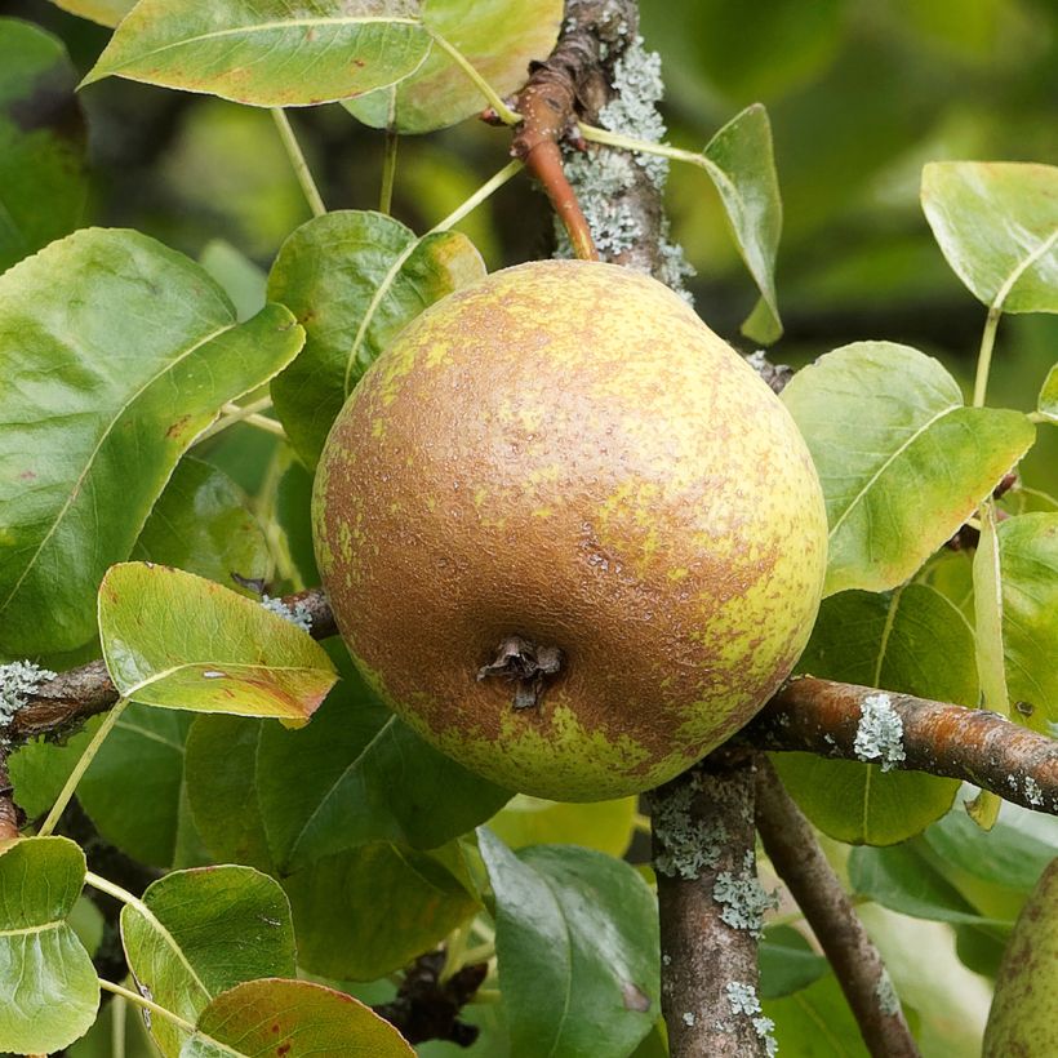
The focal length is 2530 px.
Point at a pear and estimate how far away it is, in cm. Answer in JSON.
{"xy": [569, 532], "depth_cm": 33.5}
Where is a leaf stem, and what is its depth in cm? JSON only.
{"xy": [81, 768], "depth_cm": 35.0}
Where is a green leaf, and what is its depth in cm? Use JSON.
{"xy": [896, 458], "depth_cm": 38.2}
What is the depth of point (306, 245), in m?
0.40
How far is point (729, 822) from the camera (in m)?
0.39
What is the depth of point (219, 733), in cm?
41.8
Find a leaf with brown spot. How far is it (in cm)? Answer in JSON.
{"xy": [354, 305], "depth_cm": 39.8}
